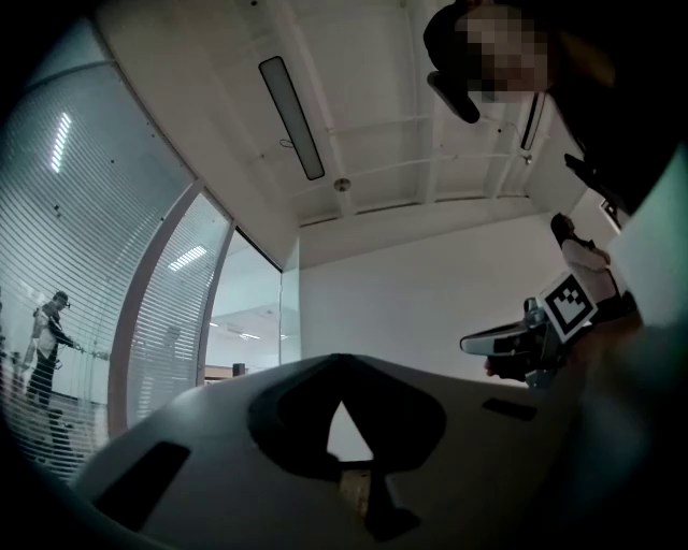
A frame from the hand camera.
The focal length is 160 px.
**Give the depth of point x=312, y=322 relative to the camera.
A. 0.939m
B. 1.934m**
B

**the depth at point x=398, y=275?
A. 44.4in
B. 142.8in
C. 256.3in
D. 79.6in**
D

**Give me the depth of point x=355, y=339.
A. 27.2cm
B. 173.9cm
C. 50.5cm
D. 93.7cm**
B

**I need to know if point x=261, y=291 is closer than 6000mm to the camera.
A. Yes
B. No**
A

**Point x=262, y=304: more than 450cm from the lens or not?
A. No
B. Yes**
A

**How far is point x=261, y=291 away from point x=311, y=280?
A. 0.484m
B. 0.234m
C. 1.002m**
C

